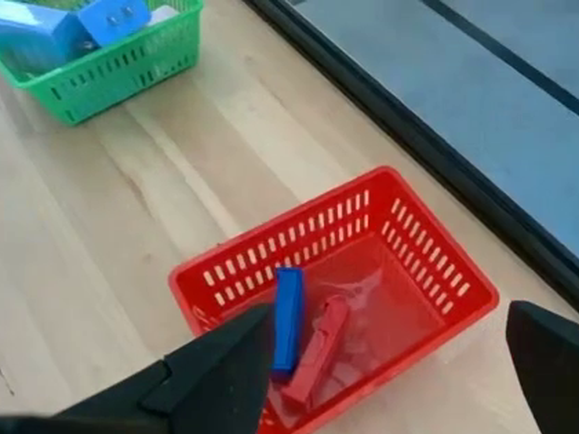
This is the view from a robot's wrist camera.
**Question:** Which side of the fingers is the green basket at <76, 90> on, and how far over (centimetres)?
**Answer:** 22.0 left

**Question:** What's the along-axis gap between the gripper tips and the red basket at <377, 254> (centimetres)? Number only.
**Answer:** 19.9

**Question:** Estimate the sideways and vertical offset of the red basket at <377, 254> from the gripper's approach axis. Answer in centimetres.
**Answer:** 0.4 right; 6.2 down

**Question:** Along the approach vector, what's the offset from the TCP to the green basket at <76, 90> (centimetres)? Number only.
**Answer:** 25.5

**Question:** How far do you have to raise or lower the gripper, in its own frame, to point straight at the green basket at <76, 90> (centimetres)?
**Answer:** 4.8 up

